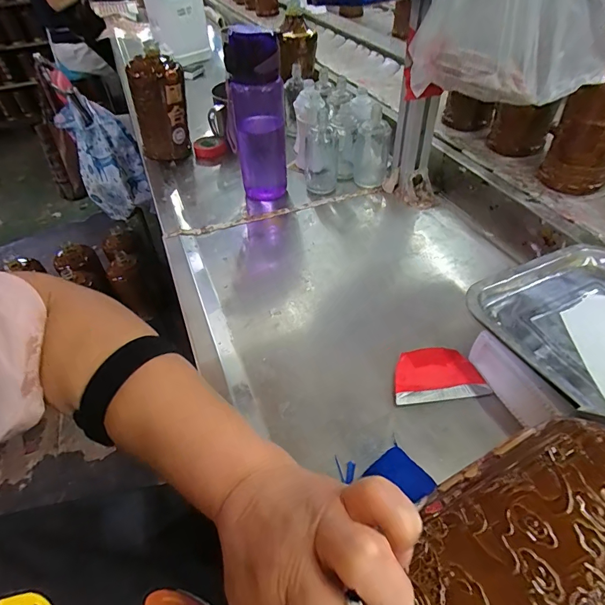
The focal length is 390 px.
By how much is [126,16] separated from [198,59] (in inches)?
25.65

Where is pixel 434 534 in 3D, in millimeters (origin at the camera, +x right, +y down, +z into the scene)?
(63, 111, 186)

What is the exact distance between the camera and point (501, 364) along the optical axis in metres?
0.361

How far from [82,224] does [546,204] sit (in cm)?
175.8

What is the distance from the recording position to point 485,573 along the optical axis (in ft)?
0.555

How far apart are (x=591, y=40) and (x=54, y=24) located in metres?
2.253

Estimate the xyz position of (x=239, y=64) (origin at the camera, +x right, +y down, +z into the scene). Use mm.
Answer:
(-80, -300, 490)

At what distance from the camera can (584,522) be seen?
0.169 metres

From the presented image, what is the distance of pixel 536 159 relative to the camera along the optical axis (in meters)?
0.647

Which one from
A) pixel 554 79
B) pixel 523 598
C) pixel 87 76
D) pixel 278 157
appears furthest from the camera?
pixel 87 76

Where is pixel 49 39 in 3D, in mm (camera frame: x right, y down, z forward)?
(-1101, -1141, 1689)

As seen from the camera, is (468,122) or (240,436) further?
(468,122)

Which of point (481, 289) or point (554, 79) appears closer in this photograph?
point (481, 289)

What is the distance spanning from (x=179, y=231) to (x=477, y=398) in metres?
0.439

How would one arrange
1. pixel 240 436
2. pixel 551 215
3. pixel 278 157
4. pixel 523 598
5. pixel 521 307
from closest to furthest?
pixel 523 598
pixel 240 436
pixel 521 307
pixel 551 215
pixel 278 157

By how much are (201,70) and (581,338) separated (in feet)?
3.602

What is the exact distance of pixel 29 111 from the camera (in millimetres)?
2148

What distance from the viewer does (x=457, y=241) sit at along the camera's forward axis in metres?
0.549

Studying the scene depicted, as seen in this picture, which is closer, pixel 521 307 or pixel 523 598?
pixel 523 598

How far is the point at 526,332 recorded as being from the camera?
0.358 meters

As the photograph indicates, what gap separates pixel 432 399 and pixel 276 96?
45.1 cm

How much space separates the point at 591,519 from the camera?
16.9 cm

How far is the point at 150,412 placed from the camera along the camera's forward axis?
0.797 feet
